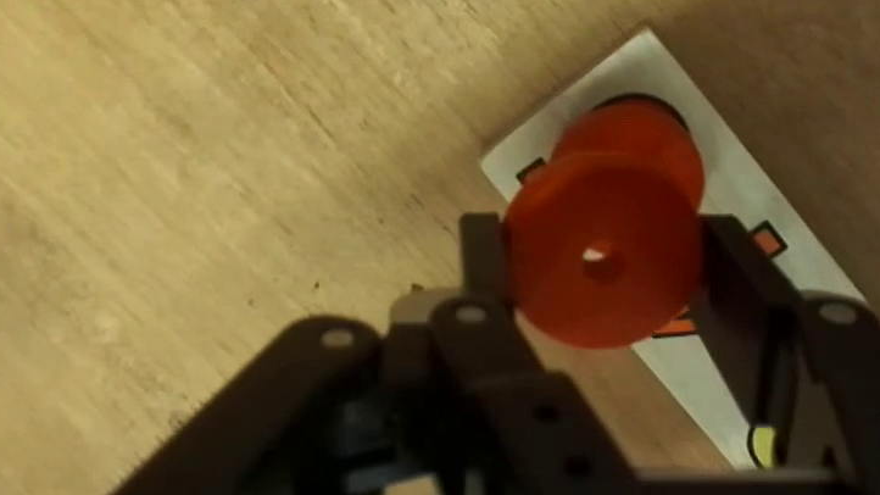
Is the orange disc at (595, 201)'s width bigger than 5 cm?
no
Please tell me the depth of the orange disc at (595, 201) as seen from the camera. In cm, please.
15.6 cm
